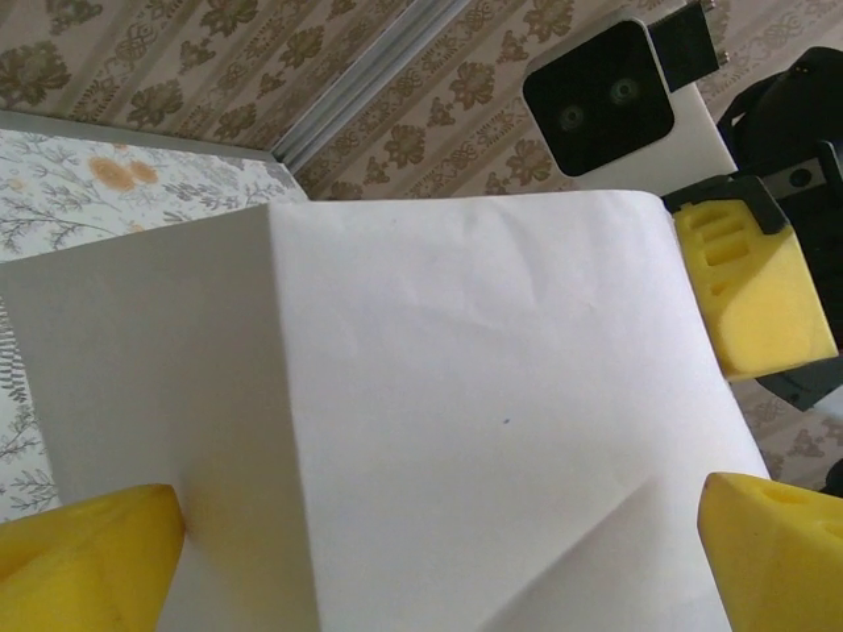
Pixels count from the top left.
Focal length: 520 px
What move in the gripper's own frame would carry the fingertips to the envelope? right 1 mm; up 19 mm; forward 2 mm
